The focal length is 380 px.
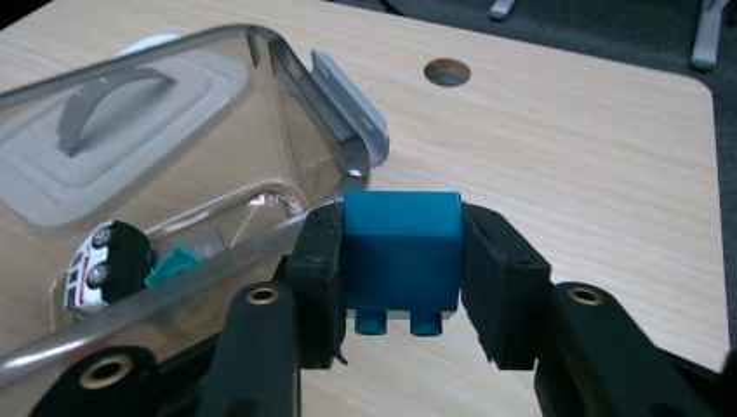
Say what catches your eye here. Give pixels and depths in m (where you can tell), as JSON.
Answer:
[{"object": "blue brick", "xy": [400, 251], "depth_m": 0.093}, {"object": "teal brick", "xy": [178, 264]}, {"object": "small toy car", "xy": [106, 264], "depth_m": 0.235}]

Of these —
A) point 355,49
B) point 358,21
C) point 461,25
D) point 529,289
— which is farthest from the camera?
point 461,25

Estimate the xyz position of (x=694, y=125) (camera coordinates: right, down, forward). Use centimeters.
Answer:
(30.0, -7.6, 34.5)

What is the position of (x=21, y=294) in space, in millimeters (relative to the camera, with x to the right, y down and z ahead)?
(-255, 64, 277)

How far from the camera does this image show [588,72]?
39.3cm

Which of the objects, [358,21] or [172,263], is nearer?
[172,263]

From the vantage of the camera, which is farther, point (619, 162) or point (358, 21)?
point (358, 21)

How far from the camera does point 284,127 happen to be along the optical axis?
0.271 m

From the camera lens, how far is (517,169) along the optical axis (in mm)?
324

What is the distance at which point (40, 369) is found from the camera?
0.125 m

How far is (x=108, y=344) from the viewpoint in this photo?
0.132 m

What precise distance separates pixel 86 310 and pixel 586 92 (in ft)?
1.493

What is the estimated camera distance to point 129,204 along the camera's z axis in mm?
307

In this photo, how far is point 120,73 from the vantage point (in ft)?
0.718

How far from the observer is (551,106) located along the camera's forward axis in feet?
1.203

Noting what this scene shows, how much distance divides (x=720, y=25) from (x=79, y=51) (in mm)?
2006

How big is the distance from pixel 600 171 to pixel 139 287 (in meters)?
0.369

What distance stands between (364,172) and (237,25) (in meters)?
0.143
